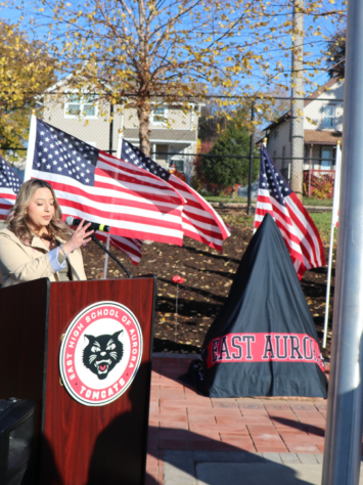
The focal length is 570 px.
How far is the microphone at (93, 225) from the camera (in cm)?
336.1
